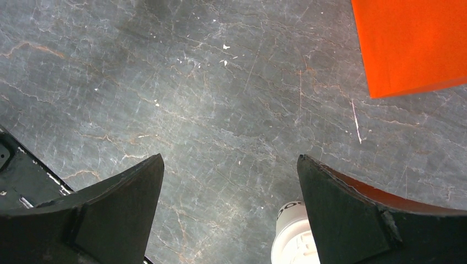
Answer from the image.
Q: lateral offset of the cup near x=294, y=247 from the end effector's fingertips. Use cm. Roughly is fine. 7 cm right
Based on this wrist cam shot, is the orange paper bag near x=412, y=30 left of where the TCP is now? Answer yes or no. no
How far in the gripper's pointing direction does the orange paper bag near x=412, y=30 lie beyond the fingertips in cm? Roughly is fine. about 16 cm
What's the camera depth reading for the cup near x=294, y=247 in cm? Roughly is fine. about 25 cm
